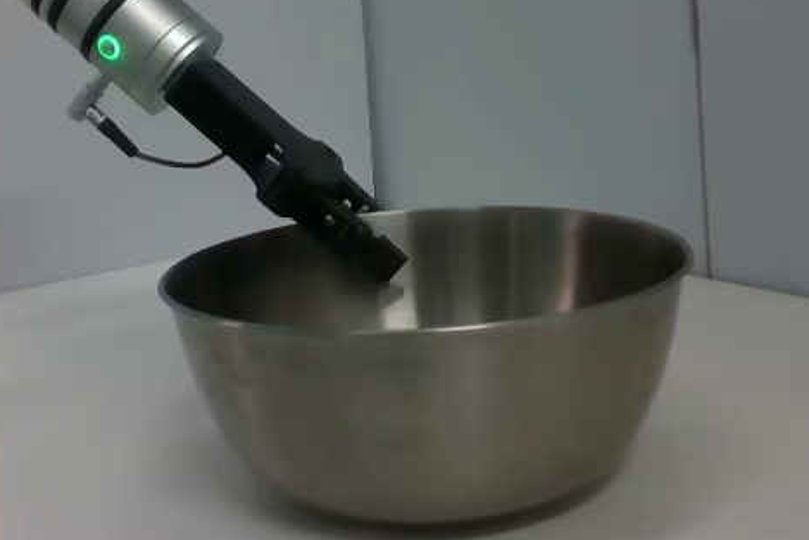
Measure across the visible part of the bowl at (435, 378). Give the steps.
Actual size ≈ 17.9 cm
Edge pixels: (195, 377), (666, 356)
Size in pixels = √((666 − 195)² + (377 − 356)²) = 471 px
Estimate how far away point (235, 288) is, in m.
0.510
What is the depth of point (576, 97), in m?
0.788
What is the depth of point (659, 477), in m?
0.424
